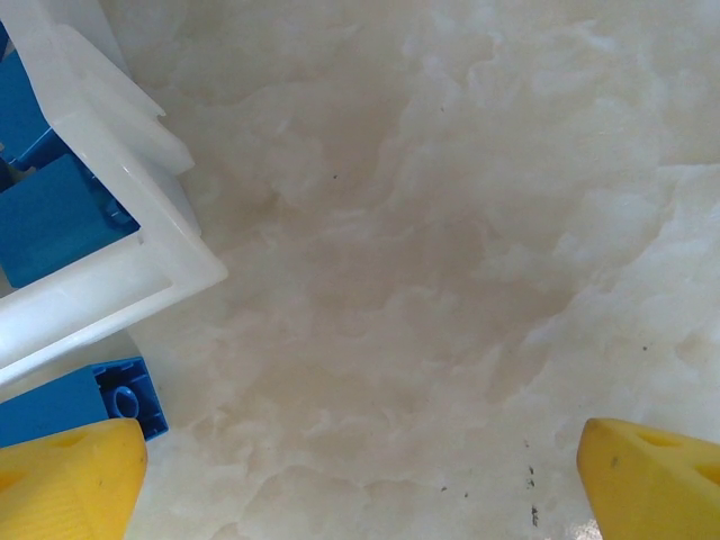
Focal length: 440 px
Would someone who claims the blue lego @ (x=79, y=399) lies left of the image centre be mistaken?

no

To look directly at the blue lego @ (x=79, y=399), should a person sharing the camera's viewpoint turn right or left?

left

Pulling the containers @ (x=146, y=264) to centre it in the picture: is the trailing edge its right or left side?

left

